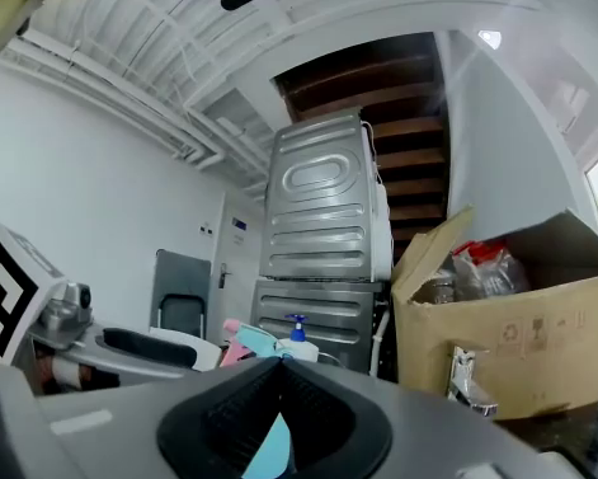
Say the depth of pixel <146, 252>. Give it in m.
1.52
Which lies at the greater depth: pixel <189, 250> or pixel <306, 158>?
pixel <189, 250>
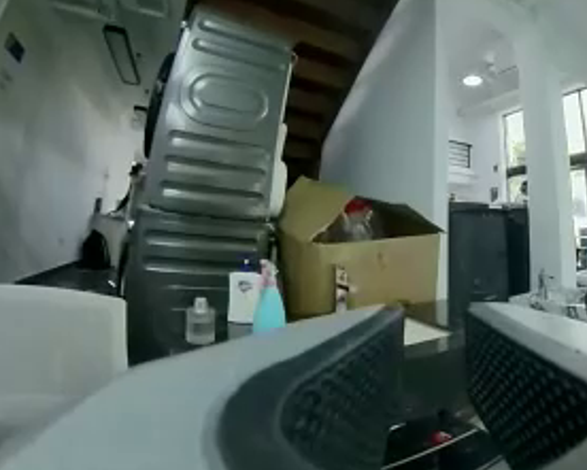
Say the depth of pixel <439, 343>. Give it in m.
0.80
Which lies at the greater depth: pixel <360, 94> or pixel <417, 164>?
pixel <360, 94>
